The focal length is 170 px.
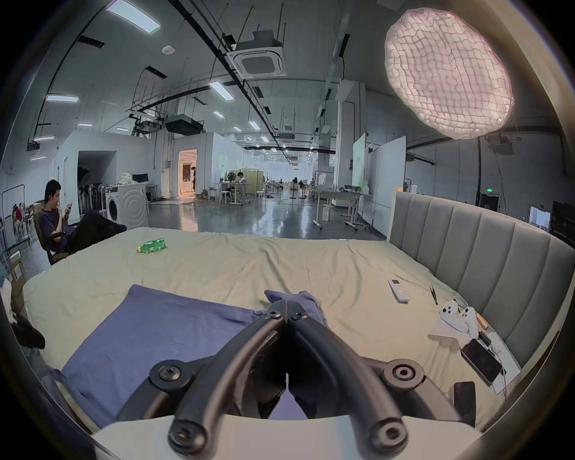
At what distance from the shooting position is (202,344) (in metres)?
0.293

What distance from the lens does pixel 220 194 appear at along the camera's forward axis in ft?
18.798

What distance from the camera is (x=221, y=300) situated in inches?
17.82

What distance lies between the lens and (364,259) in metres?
0.775

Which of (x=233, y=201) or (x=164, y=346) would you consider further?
(x=233, y=201)

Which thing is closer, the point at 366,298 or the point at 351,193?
the point at 366,298

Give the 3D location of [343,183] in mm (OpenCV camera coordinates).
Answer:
(1968, -1650, 5609)

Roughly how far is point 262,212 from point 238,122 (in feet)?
17.035

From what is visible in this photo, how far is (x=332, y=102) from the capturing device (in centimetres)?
542.7

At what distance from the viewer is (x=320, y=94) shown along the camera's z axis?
17.548 feet

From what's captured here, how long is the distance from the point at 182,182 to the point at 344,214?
698.6 cm

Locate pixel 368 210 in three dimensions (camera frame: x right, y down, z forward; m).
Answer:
(1.888, -0.449, 3.663)

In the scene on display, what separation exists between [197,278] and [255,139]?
807.3 centimetres

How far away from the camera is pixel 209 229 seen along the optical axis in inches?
116.68

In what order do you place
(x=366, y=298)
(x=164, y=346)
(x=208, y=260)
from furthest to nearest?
(x=208, y=260), (x=366, y=298), (x=164, y=346)

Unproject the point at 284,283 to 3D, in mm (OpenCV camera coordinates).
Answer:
(-12, 186, 575)

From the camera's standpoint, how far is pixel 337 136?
5428 mm

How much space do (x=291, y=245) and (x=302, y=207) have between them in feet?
15.435

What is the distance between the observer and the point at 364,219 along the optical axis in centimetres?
411.1

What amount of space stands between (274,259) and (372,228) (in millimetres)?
3322

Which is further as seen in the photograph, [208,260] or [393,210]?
[393,210]

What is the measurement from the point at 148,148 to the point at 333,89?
8.187 m

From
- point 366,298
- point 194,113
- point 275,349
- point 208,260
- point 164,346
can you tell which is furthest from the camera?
point 194,113
